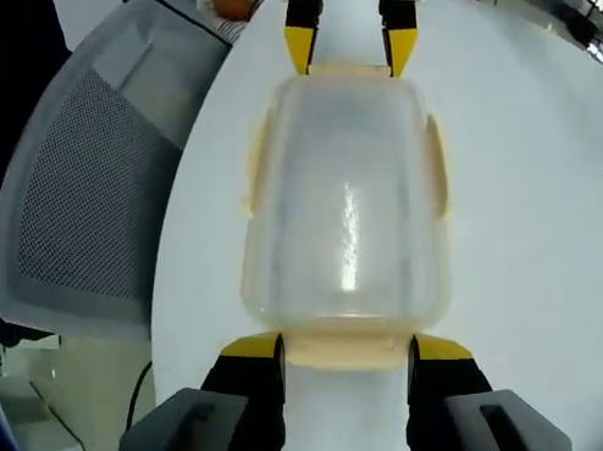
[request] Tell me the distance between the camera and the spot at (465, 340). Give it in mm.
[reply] roughly 167 millimetres
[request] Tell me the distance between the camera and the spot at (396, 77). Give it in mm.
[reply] roughly 161 millimetres
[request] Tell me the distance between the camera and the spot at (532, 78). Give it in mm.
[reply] roughly 240 millimetres
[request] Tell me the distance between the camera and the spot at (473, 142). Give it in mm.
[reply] roughly 219 millimetres
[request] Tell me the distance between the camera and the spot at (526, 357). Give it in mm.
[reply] roughly 147 millimetres
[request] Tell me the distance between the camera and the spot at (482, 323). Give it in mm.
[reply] roughly 169 millimetres
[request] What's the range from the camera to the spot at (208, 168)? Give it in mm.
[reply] roughly 252 millimetres
